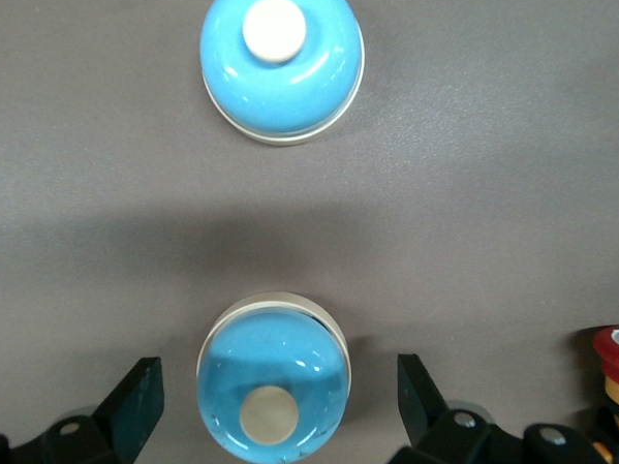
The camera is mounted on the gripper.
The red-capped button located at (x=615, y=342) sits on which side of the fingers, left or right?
Right

